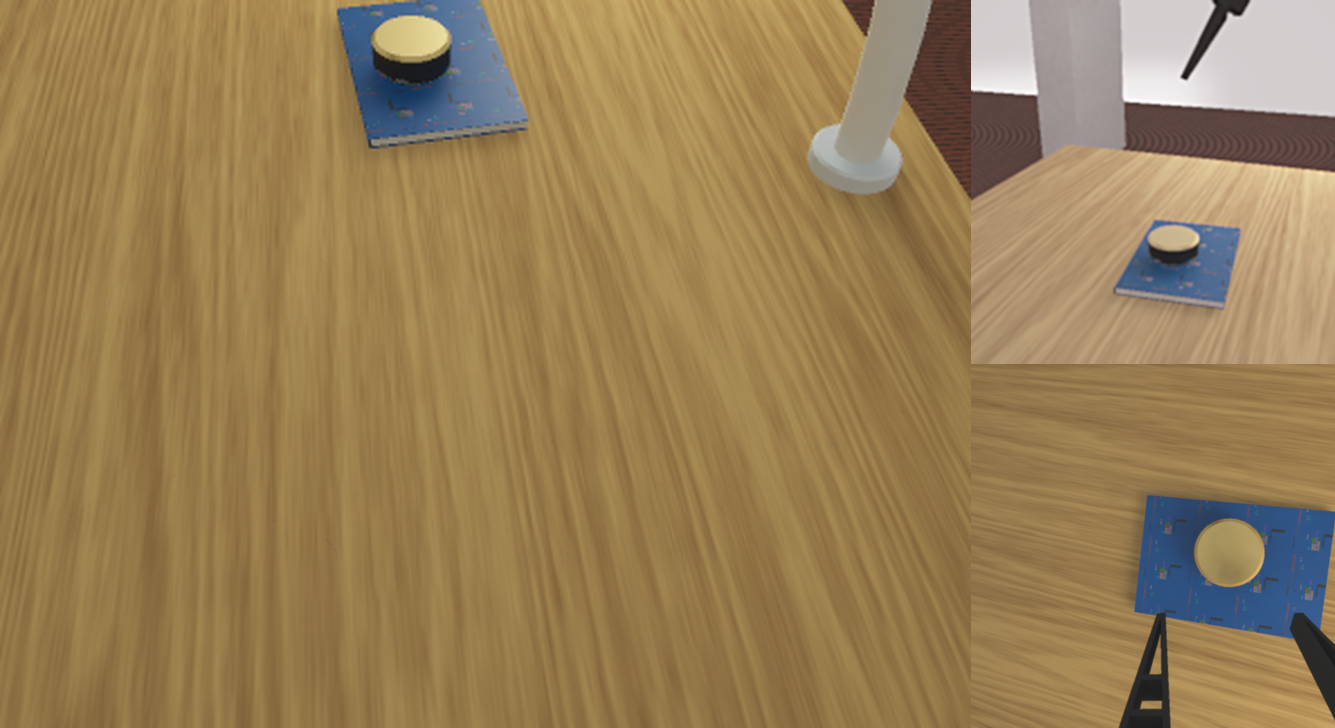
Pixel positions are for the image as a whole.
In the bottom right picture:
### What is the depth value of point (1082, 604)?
The depth is 45.6 centimetres.

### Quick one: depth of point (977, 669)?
That's 49.9 centimetres.

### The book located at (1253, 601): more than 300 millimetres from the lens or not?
Yes.

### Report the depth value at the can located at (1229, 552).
Around 36.1 centimetres.

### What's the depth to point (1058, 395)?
That's 45.9 centimetres.

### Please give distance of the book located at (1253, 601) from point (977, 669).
My estimate is 45.7 centimetres.

